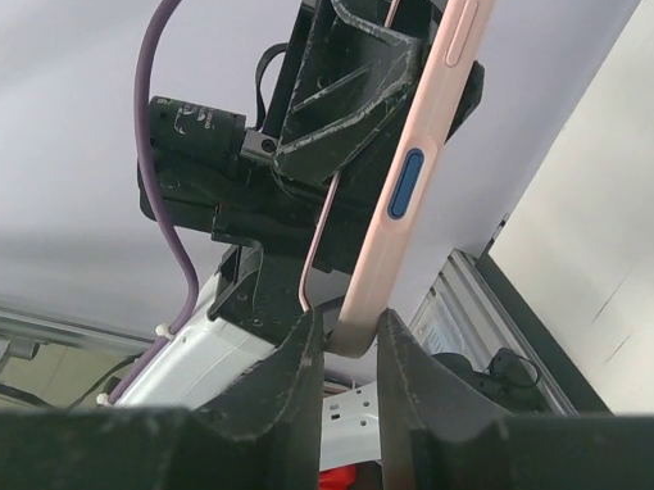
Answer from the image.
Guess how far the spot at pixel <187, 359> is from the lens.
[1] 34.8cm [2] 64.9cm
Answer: 1
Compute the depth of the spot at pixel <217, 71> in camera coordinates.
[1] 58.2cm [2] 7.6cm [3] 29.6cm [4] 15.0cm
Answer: 1
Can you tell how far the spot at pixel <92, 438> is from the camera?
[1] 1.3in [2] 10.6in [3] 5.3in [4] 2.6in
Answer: 1
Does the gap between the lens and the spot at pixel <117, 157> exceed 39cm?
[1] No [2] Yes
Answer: 2
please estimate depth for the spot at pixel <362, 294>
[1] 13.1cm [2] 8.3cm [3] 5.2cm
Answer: 1
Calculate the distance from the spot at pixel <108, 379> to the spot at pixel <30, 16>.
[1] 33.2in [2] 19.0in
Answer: 2
